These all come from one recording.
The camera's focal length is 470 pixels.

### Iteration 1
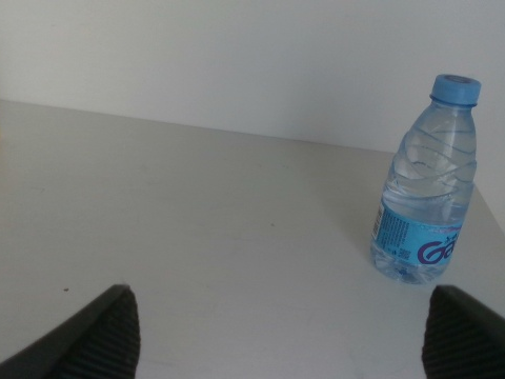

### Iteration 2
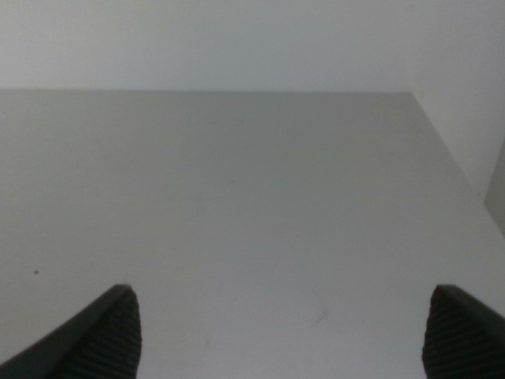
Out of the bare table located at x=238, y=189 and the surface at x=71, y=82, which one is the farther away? The surface at x=71, y=82.
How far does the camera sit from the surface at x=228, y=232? 0.402 m.
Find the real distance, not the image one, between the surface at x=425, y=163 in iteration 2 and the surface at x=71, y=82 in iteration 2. 0.461 m.
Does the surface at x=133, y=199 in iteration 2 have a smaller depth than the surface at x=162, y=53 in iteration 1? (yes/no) Yes.
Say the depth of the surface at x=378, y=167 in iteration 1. 0.601 m.
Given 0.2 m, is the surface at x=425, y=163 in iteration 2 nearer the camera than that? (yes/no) No.
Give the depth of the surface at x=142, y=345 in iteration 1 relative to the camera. 0.307 m.
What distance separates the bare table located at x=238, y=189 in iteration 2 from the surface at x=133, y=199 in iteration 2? 0.098 m.
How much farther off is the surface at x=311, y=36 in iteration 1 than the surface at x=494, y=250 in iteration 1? 0.123 m.
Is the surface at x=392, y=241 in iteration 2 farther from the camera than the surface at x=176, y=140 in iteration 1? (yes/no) No.
